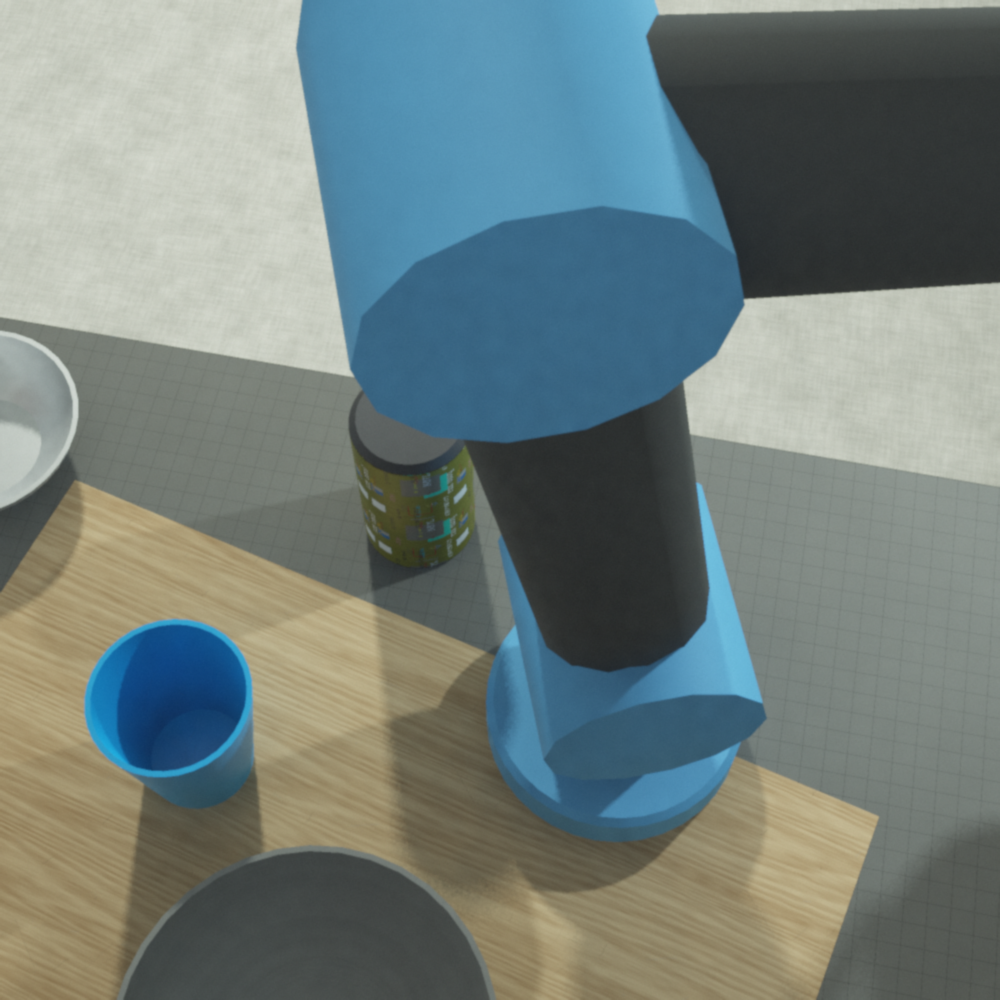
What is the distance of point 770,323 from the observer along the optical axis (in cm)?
211.3

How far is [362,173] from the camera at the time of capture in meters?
0.406

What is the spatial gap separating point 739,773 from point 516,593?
195 millimetres

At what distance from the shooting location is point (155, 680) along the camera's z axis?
84.2 cm

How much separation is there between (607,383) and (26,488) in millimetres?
583

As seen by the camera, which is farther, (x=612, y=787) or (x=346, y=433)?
(x=346, y=433)

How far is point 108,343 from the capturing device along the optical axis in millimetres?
1001

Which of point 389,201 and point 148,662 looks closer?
point 389,201

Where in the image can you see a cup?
(175, 711)

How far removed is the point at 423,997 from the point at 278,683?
197mm

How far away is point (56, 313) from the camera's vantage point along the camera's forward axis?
2123 mm

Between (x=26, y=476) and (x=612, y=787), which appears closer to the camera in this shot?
(x=612, y=787)

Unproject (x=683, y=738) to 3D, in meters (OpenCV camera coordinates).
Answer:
(0.087, 0.113, 0.744)

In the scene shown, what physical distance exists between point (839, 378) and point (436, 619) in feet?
4.198

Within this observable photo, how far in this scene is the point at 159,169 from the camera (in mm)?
2240

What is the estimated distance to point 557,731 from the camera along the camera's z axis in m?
0.713

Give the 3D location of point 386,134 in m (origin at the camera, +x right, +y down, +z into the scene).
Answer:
(-0.029, -0.093, 0.400)

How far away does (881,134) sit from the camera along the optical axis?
426 millimetres
